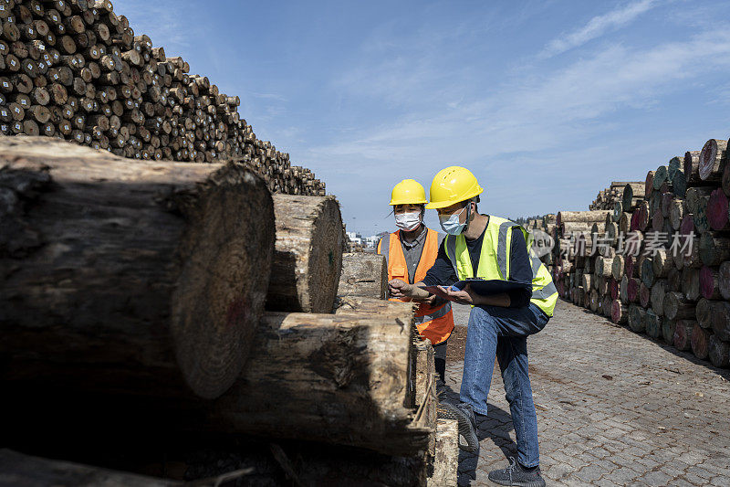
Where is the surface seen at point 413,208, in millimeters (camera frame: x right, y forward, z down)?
(519, 4828, -369)

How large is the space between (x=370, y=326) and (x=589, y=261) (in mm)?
12431

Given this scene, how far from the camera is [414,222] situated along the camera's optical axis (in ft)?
15.6

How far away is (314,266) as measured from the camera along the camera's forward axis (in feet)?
7.30

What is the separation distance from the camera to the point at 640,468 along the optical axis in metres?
3.59

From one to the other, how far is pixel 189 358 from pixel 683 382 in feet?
22.3

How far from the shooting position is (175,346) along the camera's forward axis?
1162 millimetres

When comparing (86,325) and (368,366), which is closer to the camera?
(86,325)

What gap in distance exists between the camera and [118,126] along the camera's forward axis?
221 inches

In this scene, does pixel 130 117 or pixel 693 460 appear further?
pixel 130 117

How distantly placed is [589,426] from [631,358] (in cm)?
339

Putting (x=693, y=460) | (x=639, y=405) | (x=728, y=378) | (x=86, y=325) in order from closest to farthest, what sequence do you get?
1. (x=86, y=325)
2. (x=693, y=460)
3. (x=639, y=405)
4. (x=728, y=378)

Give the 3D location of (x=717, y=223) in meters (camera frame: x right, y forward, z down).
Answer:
(5.02, 6.46, -0.29)

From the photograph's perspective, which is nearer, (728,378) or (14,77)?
(14,77)

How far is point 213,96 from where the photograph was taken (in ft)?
24.7

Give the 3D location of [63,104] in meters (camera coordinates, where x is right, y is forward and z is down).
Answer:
(-3.26, 4.91, -1.50)

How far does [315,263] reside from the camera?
224cm

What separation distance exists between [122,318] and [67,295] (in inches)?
5.8

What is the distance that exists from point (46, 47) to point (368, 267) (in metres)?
4.12

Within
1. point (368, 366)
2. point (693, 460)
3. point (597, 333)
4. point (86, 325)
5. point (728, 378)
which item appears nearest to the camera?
point (86, 325)

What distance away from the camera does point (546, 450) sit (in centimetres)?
386

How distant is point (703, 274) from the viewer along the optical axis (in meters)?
6.87

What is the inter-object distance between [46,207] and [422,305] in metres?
3.65
